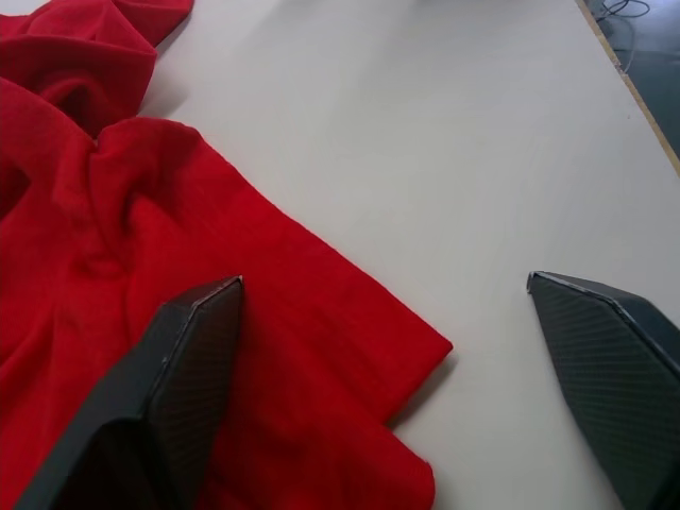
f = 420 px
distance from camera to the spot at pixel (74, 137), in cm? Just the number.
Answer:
11.6
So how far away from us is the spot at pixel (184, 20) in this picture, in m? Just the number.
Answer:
0.228
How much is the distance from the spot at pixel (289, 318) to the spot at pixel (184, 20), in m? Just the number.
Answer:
0.205
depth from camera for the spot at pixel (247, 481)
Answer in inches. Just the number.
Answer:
3.2
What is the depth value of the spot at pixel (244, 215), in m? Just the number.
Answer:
0.125
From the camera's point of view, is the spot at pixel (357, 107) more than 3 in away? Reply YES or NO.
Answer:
YES
